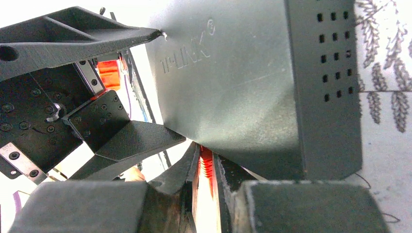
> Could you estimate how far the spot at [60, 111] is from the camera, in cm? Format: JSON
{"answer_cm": 17.5}
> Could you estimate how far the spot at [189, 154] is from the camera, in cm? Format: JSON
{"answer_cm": 11.2}
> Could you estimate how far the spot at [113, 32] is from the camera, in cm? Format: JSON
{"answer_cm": 13.9}
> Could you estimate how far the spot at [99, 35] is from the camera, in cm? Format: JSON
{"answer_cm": 13.7}
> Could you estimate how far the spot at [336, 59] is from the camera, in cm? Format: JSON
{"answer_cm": 5.6}
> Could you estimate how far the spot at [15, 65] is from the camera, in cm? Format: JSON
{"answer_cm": 11.4}
